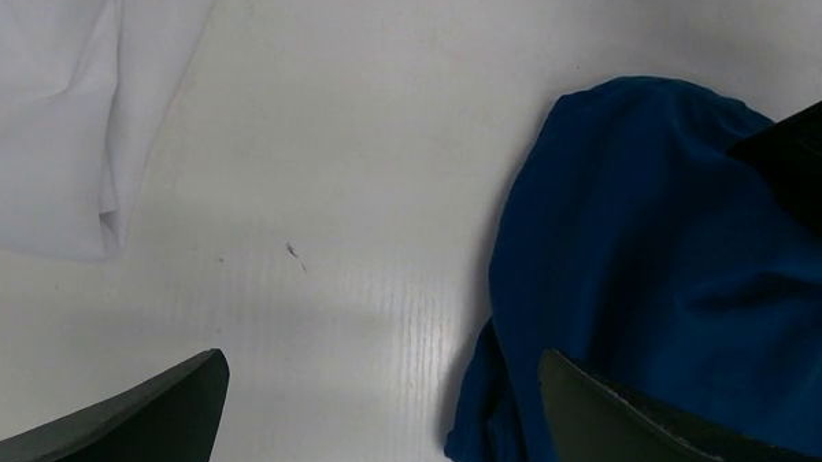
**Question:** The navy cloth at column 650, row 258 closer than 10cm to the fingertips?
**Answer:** No.

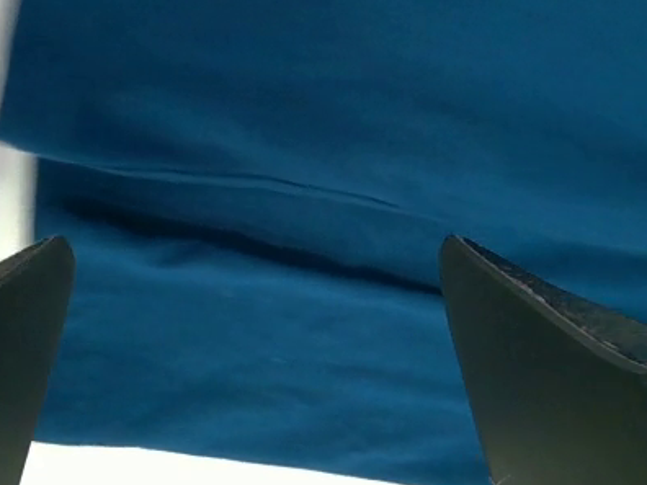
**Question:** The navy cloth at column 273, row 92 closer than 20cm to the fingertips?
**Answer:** Yes.

